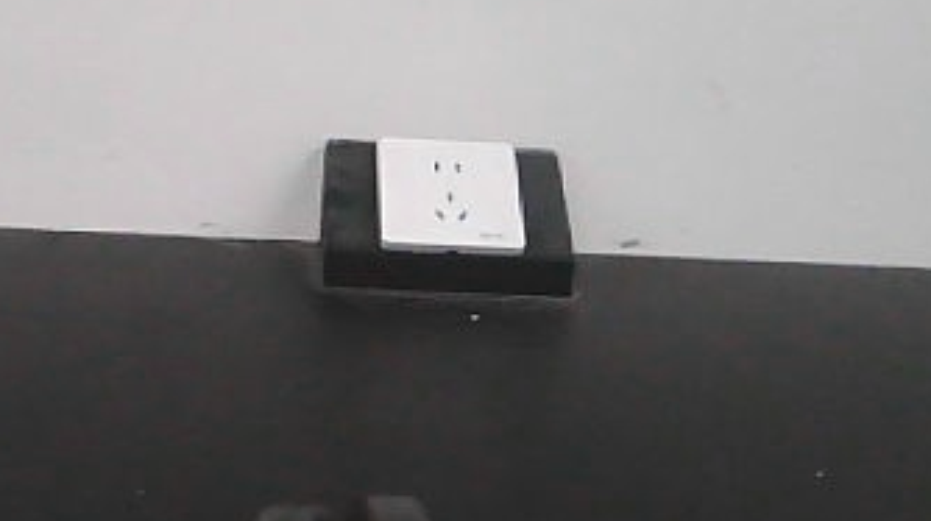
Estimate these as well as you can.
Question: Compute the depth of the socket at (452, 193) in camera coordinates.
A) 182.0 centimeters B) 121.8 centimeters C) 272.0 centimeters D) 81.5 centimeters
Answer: D

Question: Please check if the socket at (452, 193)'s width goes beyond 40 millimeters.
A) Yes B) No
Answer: A

